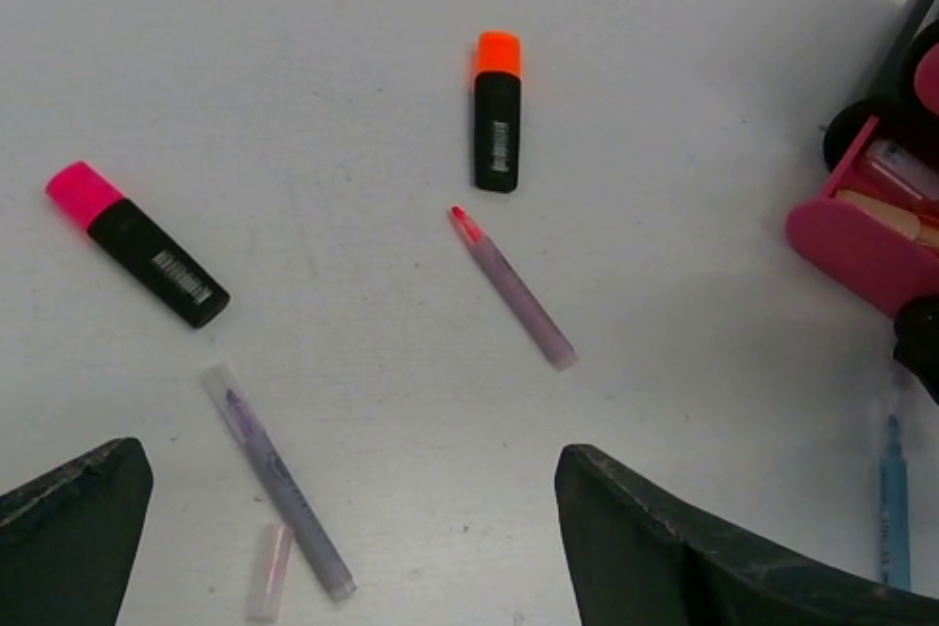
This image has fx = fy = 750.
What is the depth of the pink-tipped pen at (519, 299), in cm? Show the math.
Real span ≈ 10.5 cm
Edges: (452, 209), (570, 367)
Apparent span = √((570 - 452)² + (367 - 209)²) = 197 px
Distance from the camera = focal length · real span / apparent span = 750 · 10.5 / 197 = 40.0 cm
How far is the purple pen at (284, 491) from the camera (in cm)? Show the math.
Real span ≈ 12.3 cm
Edges: (211, 368), (347, 597)
Apparent span = √((347 - 211)² + (597 - 368)²) = 266 px
Distance from the camera = focal length · real span / apparent span = 750 · 12.3 / 266 = 34.7 cm
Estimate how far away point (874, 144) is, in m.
0.428
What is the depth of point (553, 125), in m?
0.445
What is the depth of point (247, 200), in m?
0.396
